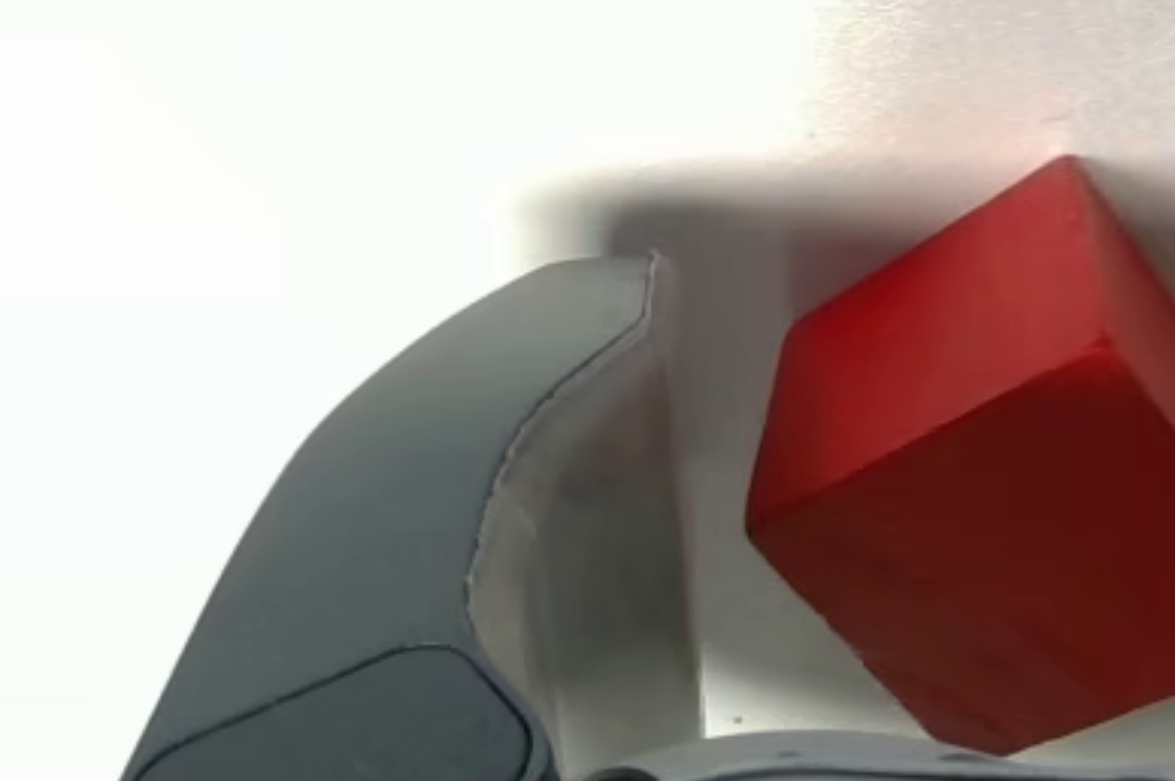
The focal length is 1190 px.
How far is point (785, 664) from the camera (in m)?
0.18
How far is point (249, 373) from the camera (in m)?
0.17
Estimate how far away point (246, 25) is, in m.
0.14
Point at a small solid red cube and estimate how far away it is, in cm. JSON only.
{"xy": [1016, 488], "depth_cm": 10.6}
